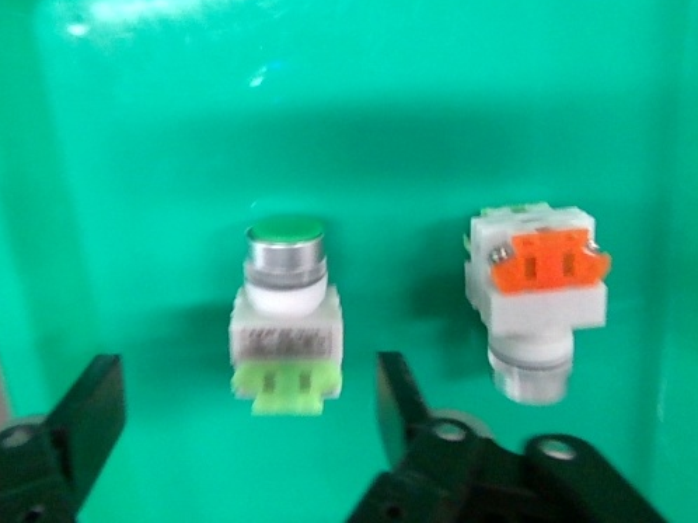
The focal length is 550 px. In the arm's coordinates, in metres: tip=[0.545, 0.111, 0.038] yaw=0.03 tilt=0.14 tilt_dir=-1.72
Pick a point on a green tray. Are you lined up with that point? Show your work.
Green tray: pixel (170, 52)
Going straight down, the gripper lands at: (254, 367)
Error right in the picture ≈ -0.026 m
Error up in the picture ≈ 0.103 m
Picture right, in the arm's axes = (cos(yaw), sin(yaw)) = (cos(0.03), sin(0.03)) = (1.000, 0.030)
Picture up, in the arm's axes = (-sin(yaw), cos(yaw)) = (-0.030, 1.000)
Move = error right × picture right + error up × picture up = -0.026 × (1.000, 0.030) + 0.103 × (-0.030, 1.000) = (-0.029, 0.102) m
Target = tip + move = (0.545, 0.111) + (-0.029, 0.102) = (0.516, 0.213) m
Distance to move = √((-0.029)² + 0.102²) = 0.106 m
Lined up (within 0.02 m)? 0.106 ≥ 0.02, so no
